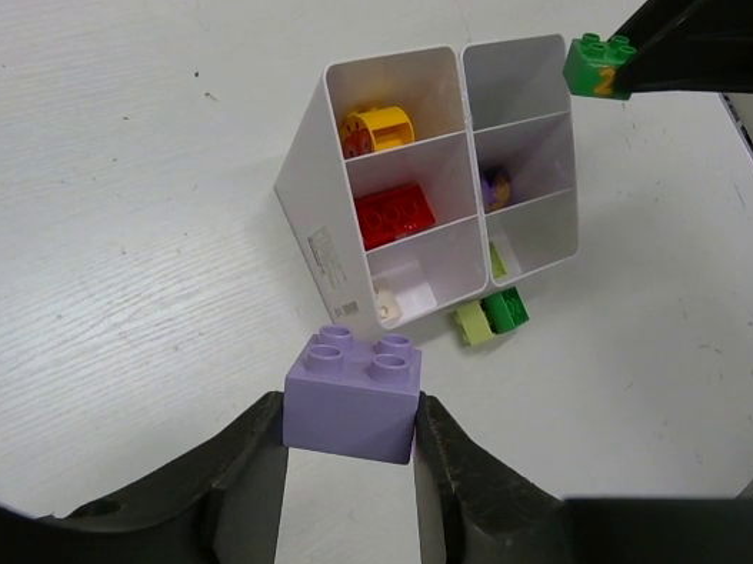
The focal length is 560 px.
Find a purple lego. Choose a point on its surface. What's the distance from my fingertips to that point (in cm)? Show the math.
Where the fingertips would meet: pixel (350, 408), depth ≈ 14.9 cm
Purple lego: pixel (350, 400), depth ≈ 13.2 cm
Ahead = object depth - fingertip depth = 13.2 - 14.9 = -1.7 cm
Right of the fingertips ≈ 0.1 cm
Down from the fingertips ≈ -0.4 cm
Total distance = sqrt(ahead^2 + right^2 + down^2) = sqrt((-1.7)^2 + 0.1^2 + (-0.4)^2) = 1.7 cm
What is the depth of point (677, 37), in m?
0.271
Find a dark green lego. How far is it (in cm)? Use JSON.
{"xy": [503, 307], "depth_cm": 42.8}
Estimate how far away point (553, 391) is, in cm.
49.2
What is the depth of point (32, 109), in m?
0.371
